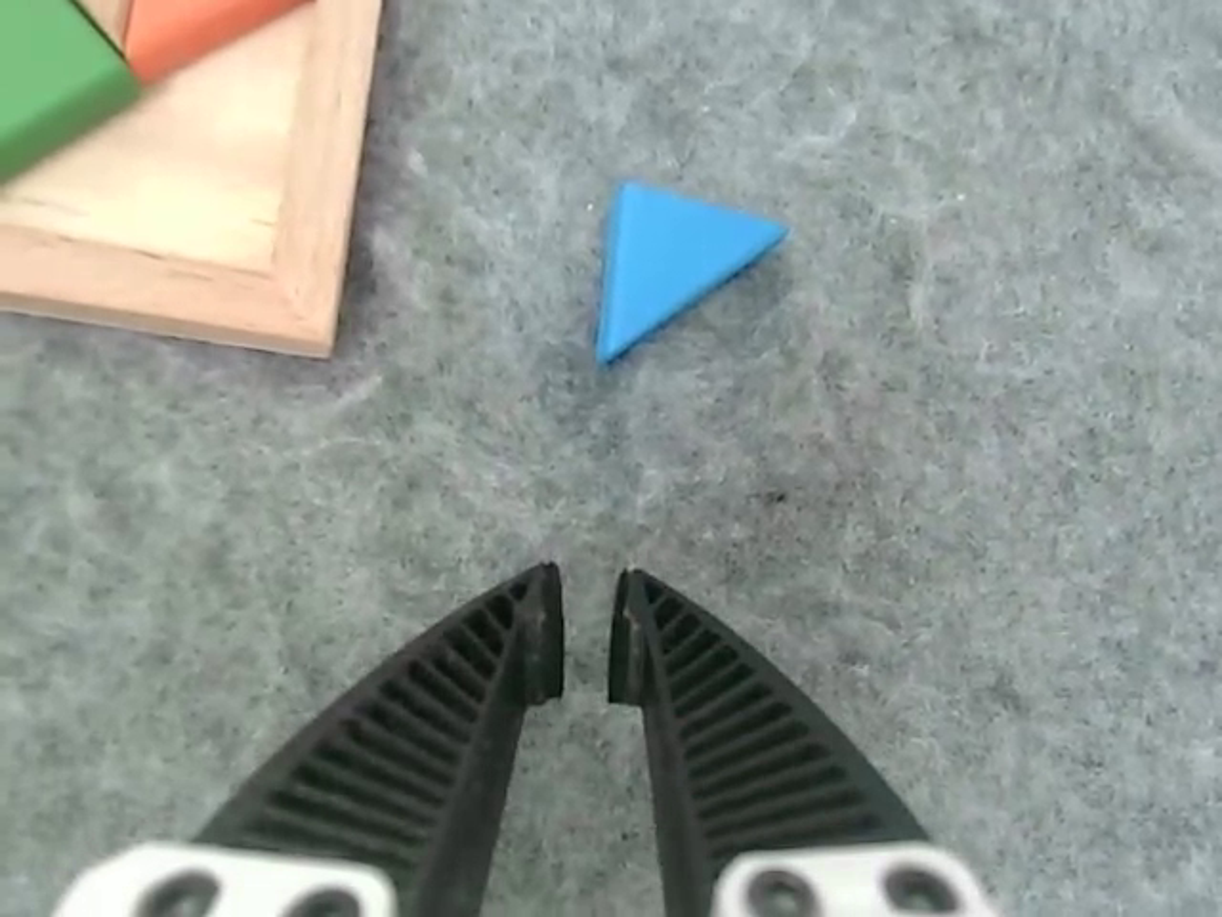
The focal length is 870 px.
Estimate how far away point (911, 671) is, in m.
0.177
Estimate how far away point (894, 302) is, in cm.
18.8
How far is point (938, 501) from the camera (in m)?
0.185
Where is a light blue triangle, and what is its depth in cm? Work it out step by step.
Location: (669, 258)
Edges: (617, 189), (695, 300)
Apparent span = √((695 - 617)² + (300 - 189)²) = 136 px
Actual span ≈ 2.6 cm
Depth = focal length × actual span / apparent span = 870 × 2.6 / 136 = 16.6 cm
